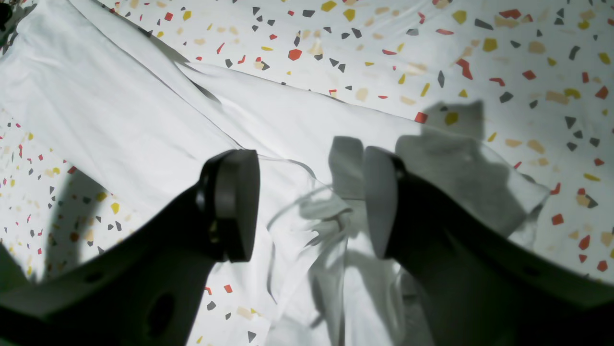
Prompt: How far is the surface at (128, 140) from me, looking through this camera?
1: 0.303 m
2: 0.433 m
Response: 1

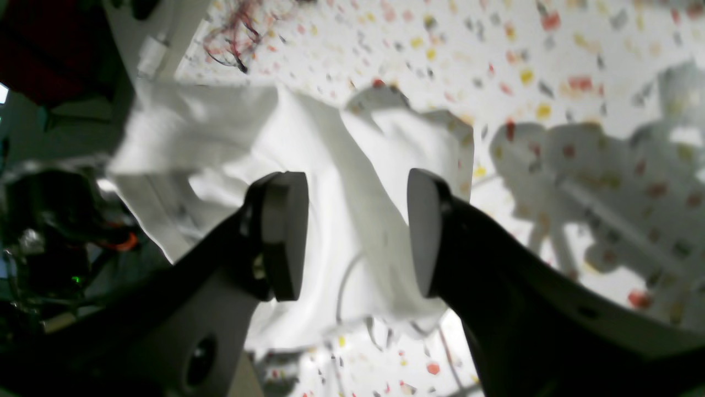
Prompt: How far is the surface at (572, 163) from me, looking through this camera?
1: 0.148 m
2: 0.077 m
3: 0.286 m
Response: 3

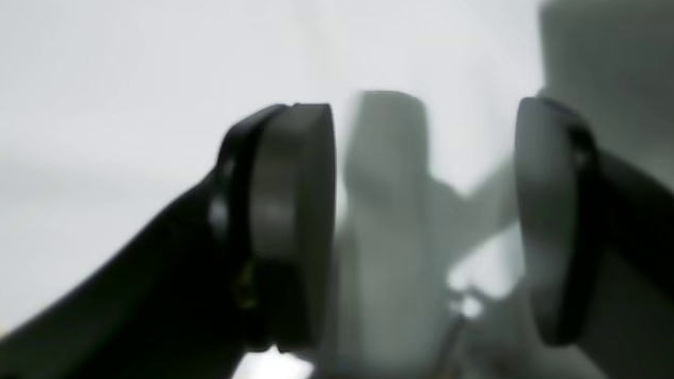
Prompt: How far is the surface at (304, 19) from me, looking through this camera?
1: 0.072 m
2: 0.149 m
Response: 2

